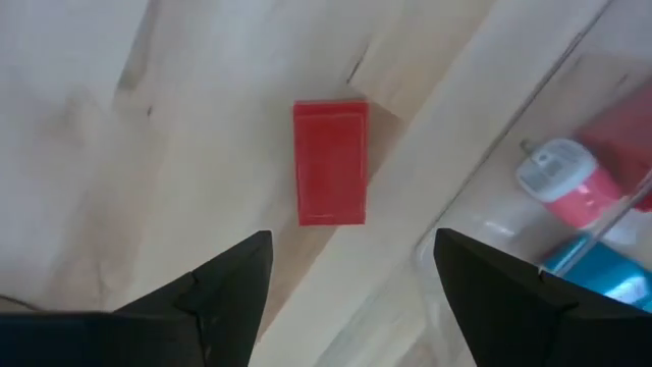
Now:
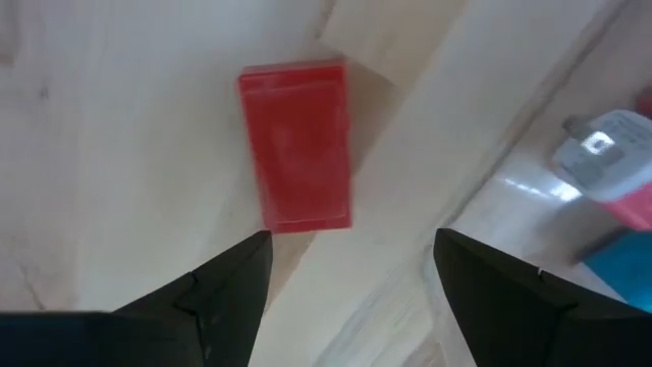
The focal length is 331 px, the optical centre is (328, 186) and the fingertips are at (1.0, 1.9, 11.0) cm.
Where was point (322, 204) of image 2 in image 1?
[345, 203]
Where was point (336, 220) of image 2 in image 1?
[355, 217]
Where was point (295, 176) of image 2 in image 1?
[327, 180]
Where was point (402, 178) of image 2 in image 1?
[404, 187]
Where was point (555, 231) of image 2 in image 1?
[521, 231]
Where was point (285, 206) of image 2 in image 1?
[317, 203]
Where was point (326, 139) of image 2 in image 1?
[351, 154]
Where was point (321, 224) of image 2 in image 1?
[343, 220]
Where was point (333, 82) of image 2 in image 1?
[359, 113]
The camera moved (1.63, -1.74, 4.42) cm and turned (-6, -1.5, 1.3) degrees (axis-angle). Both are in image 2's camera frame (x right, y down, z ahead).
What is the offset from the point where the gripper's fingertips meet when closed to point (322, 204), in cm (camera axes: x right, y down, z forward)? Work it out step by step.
In image 1: (345, 203)
Lens distortion: small
With the camera's turn undone = (345, 203) rotated by (6, 1.5, -1.3) degrees = (354, 168)
Shift in y = 168 − 204 = -36 px
Pixels from centre = 168 − 186 = -18 px
Depth = (focal length × move down − pixels from centre × move ahead) ÷ shift = (331 × (-1.74) − (-18) × 4.42) ÷ (-36) = (-575.94 − (-79.56)) ÷ (-36) = -496.38 ÷ (-36) = 13.8 cm
Right of the camera = (x − centre x) × depth ÷ focal length = (322 − 328) × 13.8 ÷ 331 = -0.3 cm
Down from the camera = (y − centre y) × depth ÷ focal length = (204 − 186) × 13.8 ÷ 331 = 0.8 cm
From the fingertips = (right, down, depth) − fingertips = (-0.3, 0.8, 13.8) − (1.0, 1.9, 11.0) = (-1.3, -1.1, 2.8) cm
Between the fingers? no
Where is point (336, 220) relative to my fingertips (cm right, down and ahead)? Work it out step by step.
In image 1: (355, 217)
Lens distortion: small
With the camera's turn undone = (355, 217) rotated by (6, 1.5, -1.3) degrees = (364, 182)
Shift in y = 182 − 220 = -38 px
Pixels from centre = 182 − 186 = -4 px
Depth = (focal length × move down − pixels from centre × move ahead) ÷ shift = (331 × (-1.74) − (-4) × 4.42) ÷ (-38) = (-575.94 − (-17.68)) ÷ (-38) = -558.26 ÷ (-38) = 14.7 cm
Right of the camera = (x − centre x) × depth ÷ focal length = (336 − 328) × 14.7 ÷ 331 = 0.4 cm
Down from the camera = (y − centre y) × depth ÷ focal length = (220 − 186) × 14.7 ÷ 331 = 1.5 cm
From the fingertips = (right, down, depth) − fingertips = (0.4, 1.5, 14.7) − (1.0, 1.9, 11.0) = (-0.6, -0.4, 3.7) cm
Between the fingers? no
